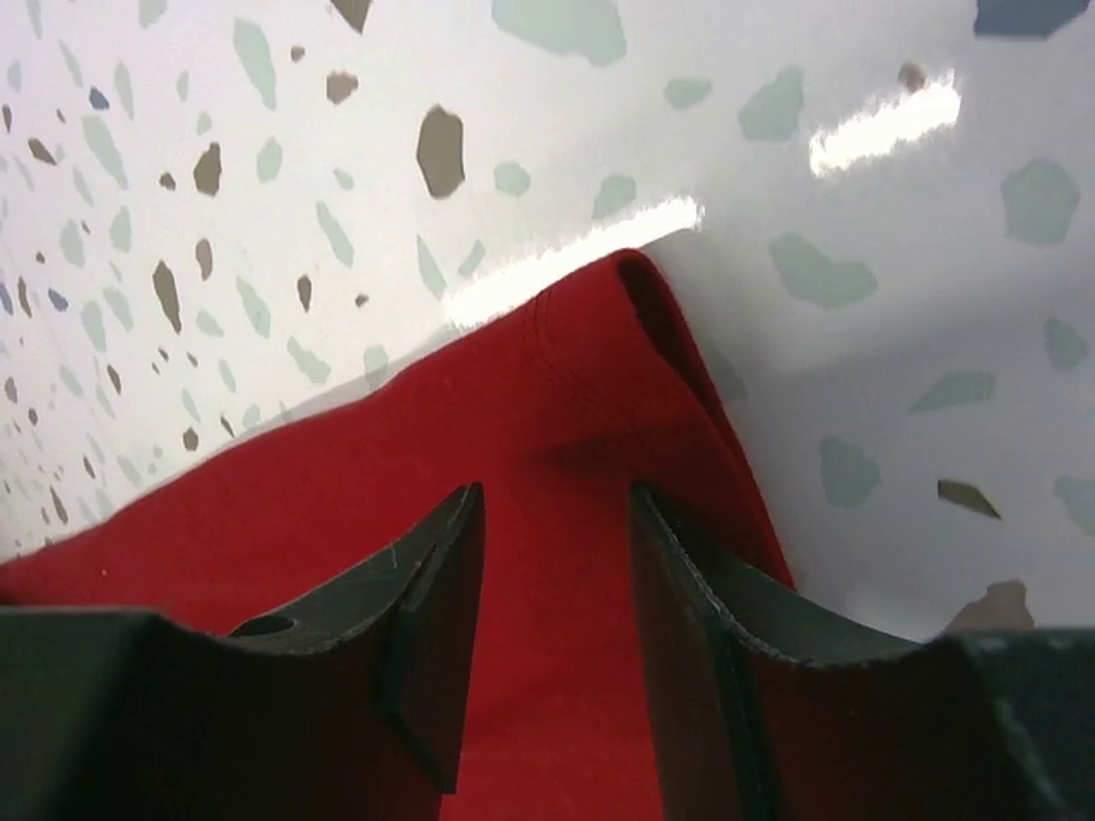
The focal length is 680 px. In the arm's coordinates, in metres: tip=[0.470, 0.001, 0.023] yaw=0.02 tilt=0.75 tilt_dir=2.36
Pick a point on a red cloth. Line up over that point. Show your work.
Red cloth: at (579, 394)
Where the gripper would land: (572, 489)
Gap right in the picture ≈ 0.003 m
Gap up in the picture ≈ 0.024 m
Picture right, in the arm's axes = (cos(yaw), sin(yaw)) = (cos(0.02), sin(0.02)) = (1.000, 0.020)
Picture up, in the arm's axes = (-sin(yaw), cos(yaw)) = (-0.020, 1.000)
Move = gap right * picture right + gap up * picture up = 0.003 * (1.000, 0.020) + 0.024 * (-0.020, 1.000) = (0.003, 0.024) m
Target = tip + move = (0.470, 0.001) + (0.003, 0.024) = (0.473, 0.025) m
Distance to move = sqrt(0.003^2 + 0.024^2) = 0.024 m
Lined up before the move (within 0.02 m)? 0.024 >= 0.02, so no
